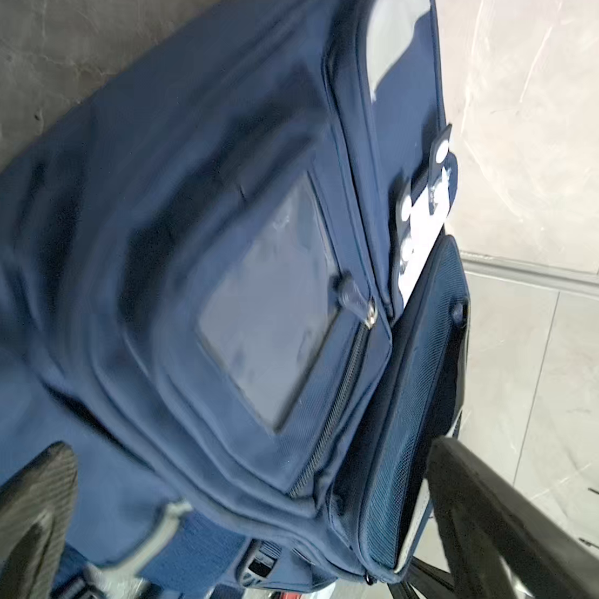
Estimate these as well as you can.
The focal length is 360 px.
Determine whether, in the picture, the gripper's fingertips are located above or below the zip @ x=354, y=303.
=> below
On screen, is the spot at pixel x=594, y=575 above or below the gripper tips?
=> below
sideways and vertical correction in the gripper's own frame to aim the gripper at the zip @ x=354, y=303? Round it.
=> 6 cm right, 3 cm down
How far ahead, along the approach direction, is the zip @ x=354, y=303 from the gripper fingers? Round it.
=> 12 cm
